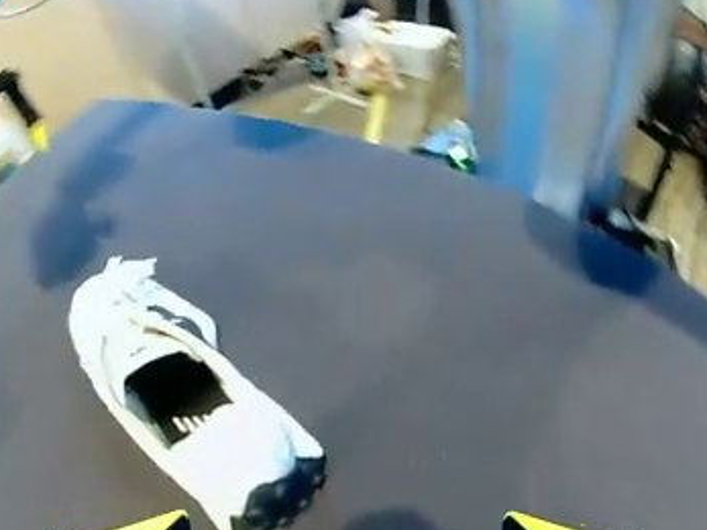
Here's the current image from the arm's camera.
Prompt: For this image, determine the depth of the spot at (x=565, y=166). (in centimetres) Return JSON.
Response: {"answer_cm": 69.4}

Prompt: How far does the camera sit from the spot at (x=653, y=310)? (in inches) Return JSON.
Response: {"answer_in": 12.6}

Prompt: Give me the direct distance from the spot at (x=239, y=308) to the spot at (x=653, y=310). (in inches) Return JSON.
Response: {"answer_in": 14.9}

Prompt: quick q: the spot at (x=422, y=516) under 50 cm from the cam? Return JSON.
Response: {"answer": true}

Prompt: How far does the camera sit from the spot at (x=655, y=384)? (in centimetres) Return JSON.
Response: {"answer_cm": 27.7}

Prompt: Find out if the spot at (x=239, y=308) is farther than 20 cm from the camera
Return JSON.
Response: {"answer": true}

